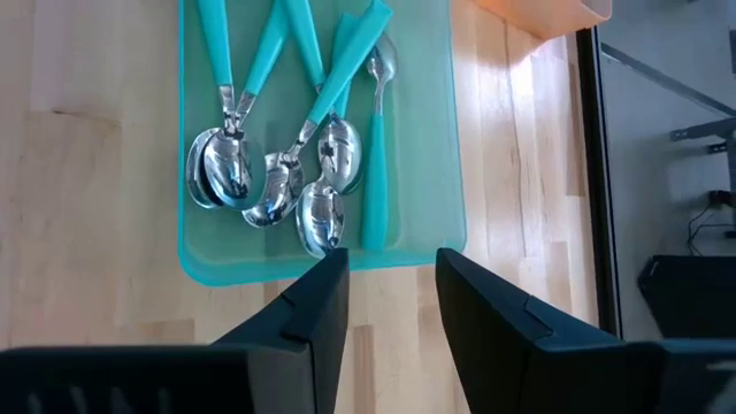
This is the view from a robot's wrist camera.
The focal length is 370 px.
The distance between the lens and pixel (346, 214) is 11.6 inches.
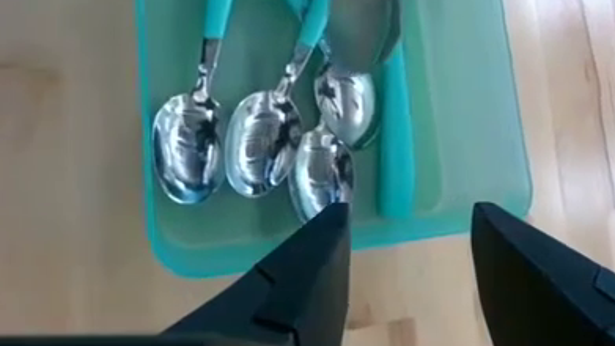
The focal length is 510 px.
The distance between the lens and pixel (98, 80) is 10.0 inches.
